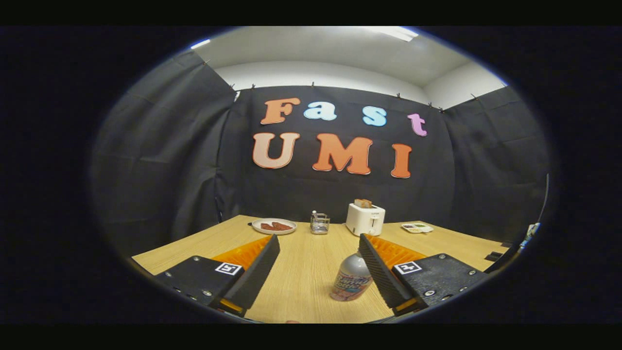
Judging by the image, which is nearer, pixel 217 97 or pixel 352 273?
pixel 352 273

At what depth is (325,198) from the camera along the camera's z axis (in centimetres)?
80.5

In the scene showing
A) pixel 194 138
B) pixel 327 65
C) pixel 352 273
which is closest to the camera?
pixel 352 273

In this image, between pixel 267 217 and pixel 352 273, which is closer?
pixel 352 273

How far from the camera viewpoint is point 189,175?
63.0cm

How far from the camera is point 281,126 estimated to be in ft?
2.664

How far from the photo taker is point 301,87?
0.815 meters

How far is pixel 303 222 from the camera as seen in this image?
31.75 inches

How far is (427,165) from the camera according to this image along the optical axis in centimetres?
79.5

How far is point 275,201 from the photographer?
2.676ft

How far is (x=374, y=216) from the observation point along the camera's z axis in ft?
1.919

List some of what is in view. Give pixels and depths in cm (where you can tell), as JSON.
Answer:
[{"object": "bench", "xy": [306, 271]}, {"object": "bottle", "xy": [351, 280], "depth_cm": 19.0}, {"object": "shallow white tray", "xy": [417, 228]}, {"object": "small wire rack", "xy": [319, 223]}, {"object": "boxy white toaster", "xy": [366, 219], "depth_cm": 58.3}, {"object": "round plate", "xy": [274, 226]}]

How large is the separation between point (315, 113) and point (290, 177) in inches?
16.92

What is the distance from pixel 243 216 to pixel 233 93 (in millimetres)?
917

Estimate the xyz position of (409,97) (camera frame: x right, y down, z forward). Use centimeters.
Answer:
(87.9, -89.0, 107.7)

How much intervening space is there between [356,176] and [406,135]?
43.3 cm

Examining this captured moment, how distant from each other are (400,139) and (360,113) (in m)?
0.290

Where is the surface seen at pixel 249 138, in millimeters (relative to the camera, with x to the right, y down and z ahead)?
(-371, -281, 823)
